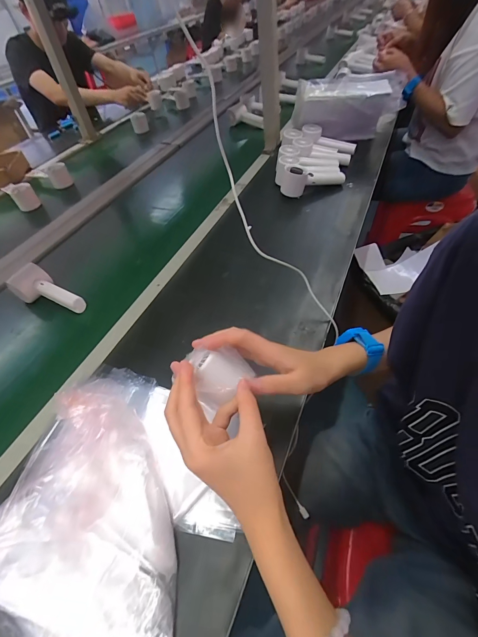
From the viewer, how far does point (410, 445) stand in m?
0.362

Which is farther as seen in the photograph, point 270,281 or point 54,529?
point 270,281

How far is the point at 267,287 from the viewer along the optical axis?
22.70 inches

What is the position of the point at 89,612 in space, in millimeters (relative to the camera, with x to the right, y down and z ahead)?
(-138, 271, 287)

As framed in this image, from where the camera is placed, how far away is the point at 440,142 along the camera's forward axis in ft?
3.171

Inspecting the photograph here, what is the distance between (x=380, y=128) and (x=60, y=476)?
1.192 m

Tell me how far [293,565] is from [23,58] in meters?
1.799

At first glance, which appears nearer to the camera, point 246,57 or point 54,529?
point 54,529

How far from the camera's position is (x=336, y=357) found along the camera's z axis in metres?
0.361

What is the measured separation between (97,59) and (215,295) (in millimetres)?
1418

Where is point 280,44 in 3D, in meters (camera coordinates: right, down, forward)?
(0.291, -1.898, 2.164)

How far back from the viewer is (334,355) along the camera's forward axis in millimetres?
364

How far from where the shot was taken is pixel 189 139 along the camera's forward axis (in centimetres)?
99.2

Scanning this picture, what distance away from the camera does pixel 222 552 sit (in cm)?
32.9

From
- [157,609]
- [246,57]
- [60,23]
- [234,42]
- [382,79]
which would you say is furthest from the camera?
[234,42]

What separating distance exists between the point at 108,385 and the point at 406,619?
43.1 centimetres

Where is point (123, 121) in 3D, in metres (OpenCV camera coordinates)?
(-0.438, -0.752, 1.189)

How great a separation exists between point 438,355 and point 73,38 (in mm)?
1667

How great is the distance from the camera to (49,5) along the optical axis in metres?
1.116

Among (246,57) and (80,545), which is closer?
(80,545)

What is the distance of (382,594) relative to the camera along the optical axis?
0.330 meters

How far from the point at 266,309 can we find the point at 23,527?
0.422 metres

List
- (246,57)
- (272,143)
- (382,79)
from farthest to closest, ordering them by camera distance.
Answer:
(246,57), (272,143), (382,79)
